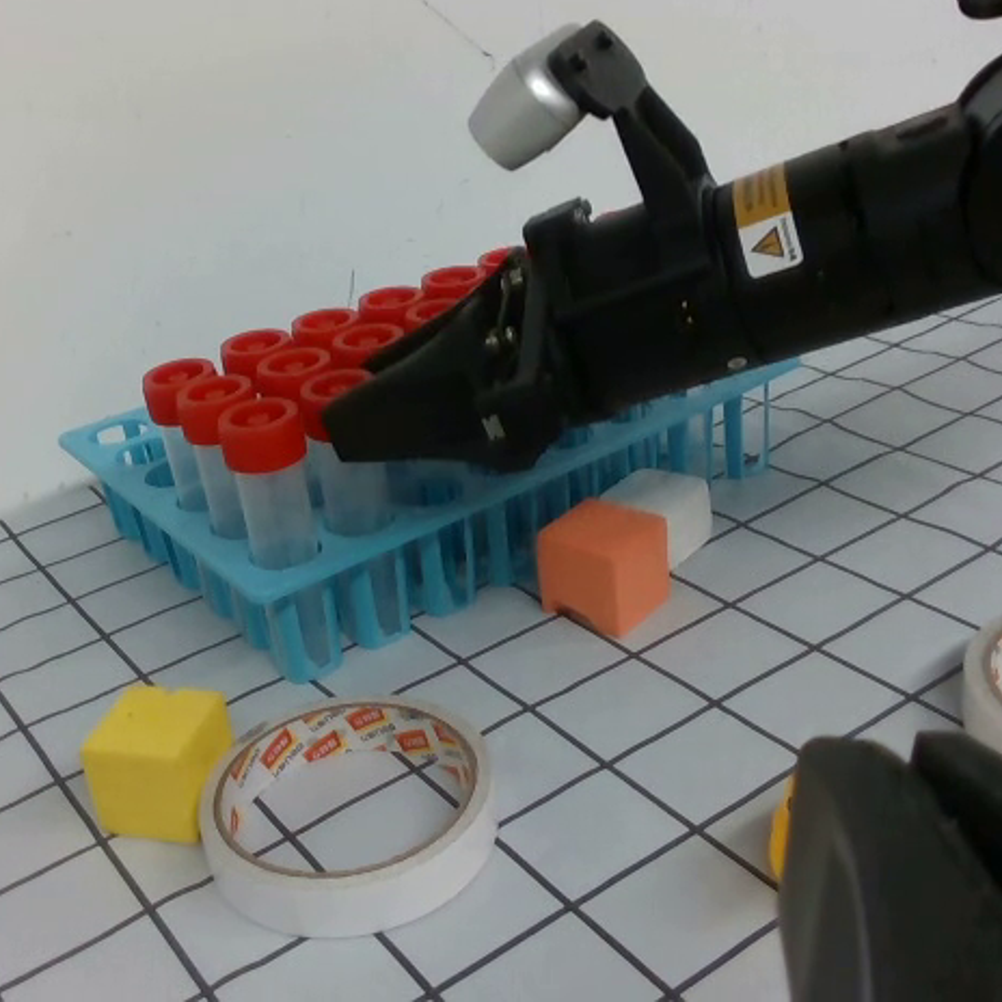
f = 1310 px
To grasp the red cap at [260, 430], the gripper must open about 3 cm.
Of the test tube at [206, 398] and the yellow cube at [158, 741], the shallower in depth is the yellow cube.
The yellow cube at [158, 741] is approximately 4 cm in width.
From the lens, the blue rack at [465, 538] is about 52 cm away.
